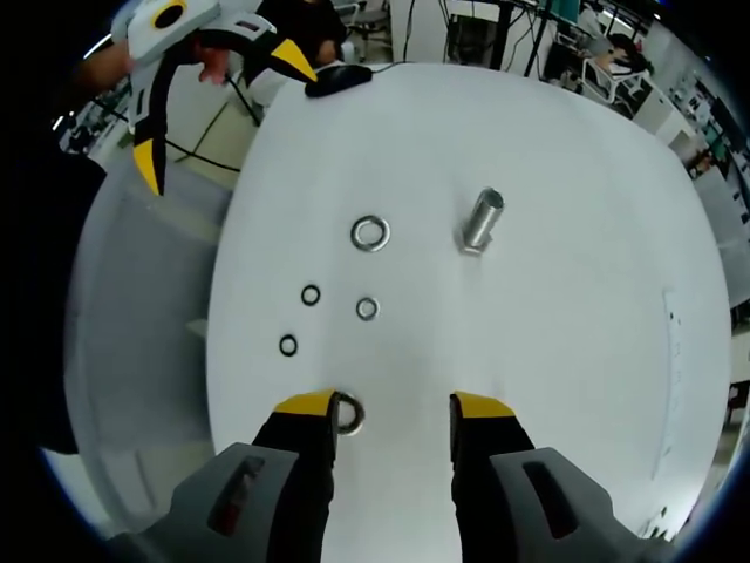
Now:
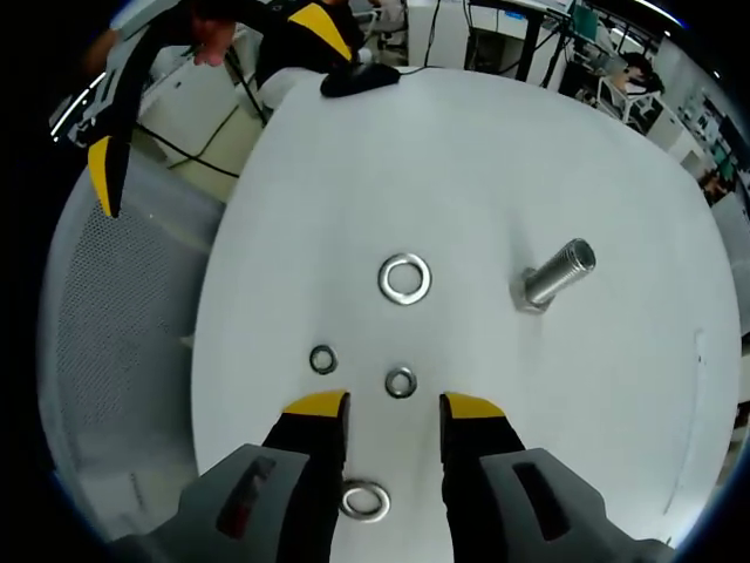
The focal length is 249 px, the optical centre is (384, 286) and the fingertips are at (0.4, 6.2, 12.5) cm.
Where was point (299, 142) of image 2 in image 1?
[289, 138]
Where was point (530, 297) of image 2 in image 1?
[468, 241]
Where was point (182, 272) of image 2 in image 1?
[190, 257]
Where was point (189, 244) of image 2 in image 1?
[196, 231]
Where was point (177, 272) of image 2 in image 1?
[186, 258]
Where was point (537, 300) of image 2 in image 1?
[475, 243]
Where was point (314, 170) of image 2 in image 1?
[302, 160]
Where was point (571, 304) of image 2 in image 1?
[512, 248]
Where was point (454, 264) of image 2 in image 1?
[411, 223]
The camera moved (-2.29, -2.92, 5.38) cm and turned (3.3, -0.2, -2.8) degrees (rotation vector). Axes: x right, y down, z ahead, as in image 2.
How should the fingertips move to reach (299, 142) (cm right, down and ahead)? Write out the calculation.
Same point in image 1: (289, 138)
Lens distortion: too large to triangulate
Estimated depth ≈ 22.2 cm
Right of the camera ≈ -9.1 cm
Down from the camera ≈ -15.3 cm
From the fingertips = (right, down, depth) - fingertips = (-9.1, -15.3, 22.2) - (0.4, 6.2, 12.5) = (-9.5, -21.5, 9.7) cm
Would the fingertips close on that exact spot? no
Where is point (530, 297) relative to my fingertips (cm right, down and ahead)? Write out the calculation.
Same point in image 1: (468, 241)
Lens distortion: too large to triangulate
Estimated depth ≈ 14.1 cm
Right of the camera ≈ 9.4 cm
Down from the camera ≈ 0.7 cm
From the fingertips = (right, down, depth) - fingertips = (9.4, 0.7, 14.1) - (0.4, 6.2, 12.5) = (9.0, -5.5, 1.6) cm
Would the fingertips close on that exact spot? no
